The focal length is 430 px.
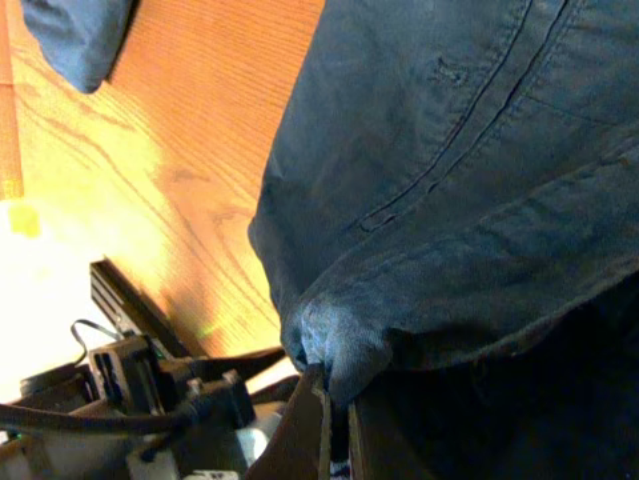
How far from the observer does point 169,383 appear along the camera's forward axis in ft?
0.670

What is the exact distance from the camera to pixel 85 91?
1.540 ft

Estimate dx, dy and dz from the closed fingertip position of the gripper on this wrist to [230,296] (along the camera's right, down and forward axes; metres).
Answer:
(-0.084, 0.017, 0.305)

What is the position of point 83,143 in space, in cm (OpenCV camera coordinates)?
(-30.6, -12.5, 56.9)

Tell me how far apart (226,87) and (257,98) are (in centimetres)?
3.8

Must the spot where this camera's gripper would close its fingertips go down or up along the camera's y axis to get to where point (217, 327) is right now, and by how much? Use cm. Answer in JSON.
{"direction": "down", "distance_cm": 5.1}

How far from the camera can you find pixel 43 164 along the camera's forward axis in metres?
0.701

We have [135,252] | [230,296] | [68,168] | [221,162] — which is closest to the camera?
[221,162]

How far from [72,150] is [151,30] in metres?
0.278

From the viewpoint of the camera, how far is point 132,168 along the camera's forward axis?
484 millimetres

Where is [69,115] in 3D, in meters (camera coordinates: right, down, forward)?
(-0.330, -0.165, 0.581)

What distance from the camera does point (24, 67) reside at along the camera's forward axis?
0.669m

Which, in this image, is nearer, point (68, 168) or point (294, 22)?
point (294, 22)

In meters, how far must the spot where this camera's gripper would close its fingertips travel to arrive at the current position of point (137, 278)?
0.498

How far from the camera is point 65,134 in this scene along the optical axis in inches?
23.77

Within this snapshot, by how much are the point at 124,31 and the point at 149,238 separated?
0.213 metres

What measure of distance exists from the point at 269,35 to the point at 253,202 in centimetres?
12.3

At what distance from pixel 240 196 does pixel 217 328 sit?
0.146 m

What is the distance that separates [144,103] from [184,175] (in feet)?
0.307

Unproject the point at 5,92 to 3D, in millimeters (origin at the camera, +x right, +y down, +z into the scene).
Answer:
(-515, -242, 724)

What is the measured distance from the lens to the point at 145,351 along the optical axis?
0.208m

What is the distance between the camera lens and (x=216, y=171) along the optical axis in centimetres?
37.5

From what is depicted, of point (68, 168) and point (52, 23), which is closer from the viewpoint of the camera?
point (52, 23)

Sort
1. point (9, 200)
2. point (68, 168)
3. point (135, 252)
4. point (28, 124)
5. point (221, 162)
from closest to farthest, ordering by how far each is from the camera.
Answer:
point (221, 162), point (135, 252), point (68, 168), point (28, 124), point (9, 200)

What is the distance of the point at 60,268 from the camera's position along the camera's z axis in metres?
0.759

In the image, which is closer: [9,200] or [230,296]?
[230,296]
